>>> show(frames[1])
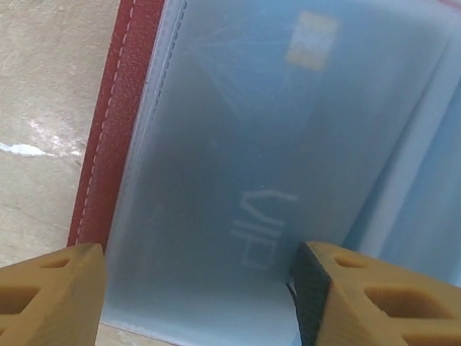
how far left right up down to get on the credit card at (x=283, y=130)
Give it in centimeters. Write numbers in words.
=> Right: two centimetres / up: three centimetres
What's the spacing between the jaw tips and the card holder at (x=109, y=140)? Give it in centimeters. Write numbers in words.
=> Four centimetres
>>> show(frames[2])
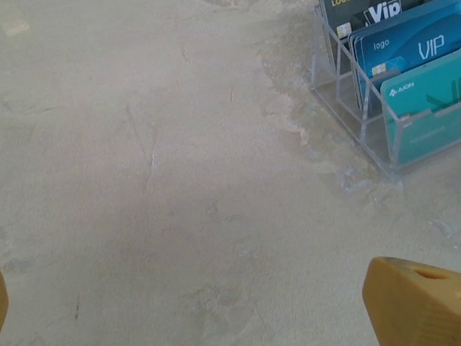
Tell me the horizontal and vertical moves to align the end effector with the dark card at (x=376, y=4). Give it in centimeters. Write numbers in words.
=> Right: fourteen centimetres / up: five centimetres
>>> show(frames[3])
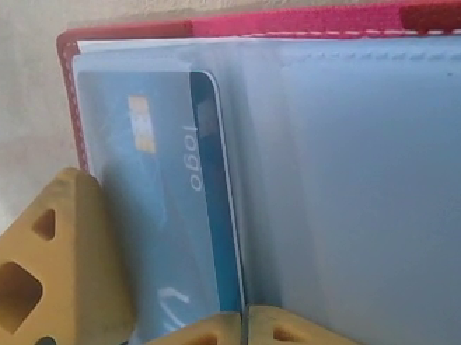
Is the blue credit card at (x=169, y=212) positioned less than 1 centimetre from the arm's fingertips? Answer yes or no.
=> No
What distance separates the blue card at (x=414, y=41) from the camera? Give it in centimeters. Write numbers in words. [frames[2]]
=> Twenty-four centimetres
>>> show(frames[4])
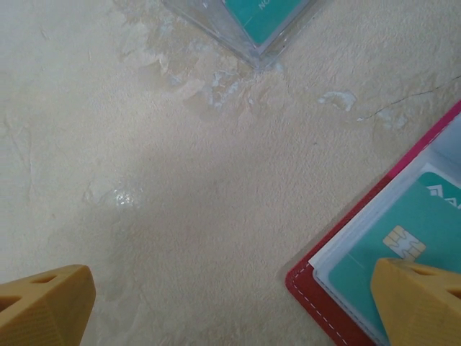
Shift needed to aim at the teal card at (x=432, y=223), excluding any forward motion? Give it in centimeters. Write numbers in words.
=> Right: seven centimetres / up: one centimetre
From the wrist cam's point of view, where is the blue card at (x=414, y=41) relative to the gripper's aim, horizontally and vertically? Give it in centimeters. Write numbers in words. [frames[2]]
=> Right: sixteen centimetres / up: three centimetres
